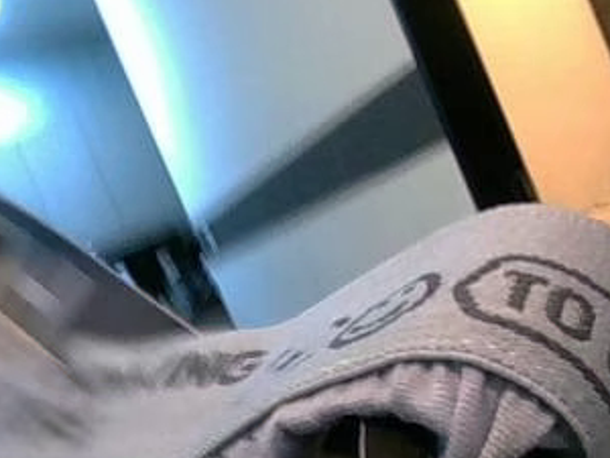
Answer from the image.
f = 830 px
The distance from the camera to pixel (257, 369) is 10.9cm.
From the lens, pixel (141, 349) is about 17.2cm away.
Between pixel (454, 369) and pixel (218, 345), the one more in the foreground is pixel (454, 369).
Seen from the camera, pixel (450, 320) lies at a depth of 8.7cm.
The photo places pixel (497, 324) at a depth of 8.7cm.
